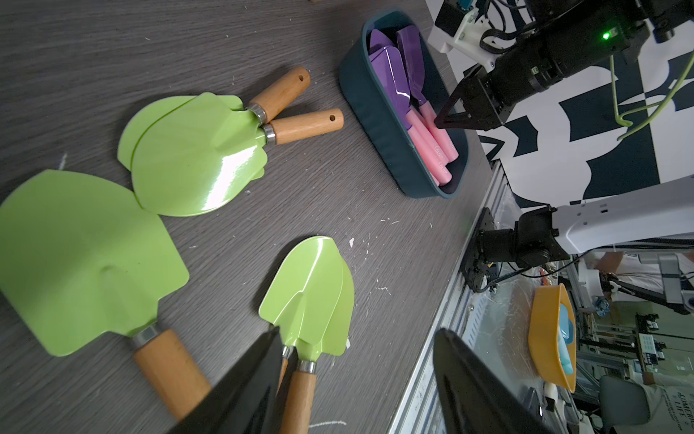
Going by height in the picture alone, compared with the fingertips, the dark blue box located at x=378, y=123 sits higher.
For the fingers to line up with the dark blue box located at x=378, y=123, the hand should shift 33 millimeters right.
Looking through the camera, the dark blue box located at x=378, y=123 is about 309 millimeters away.
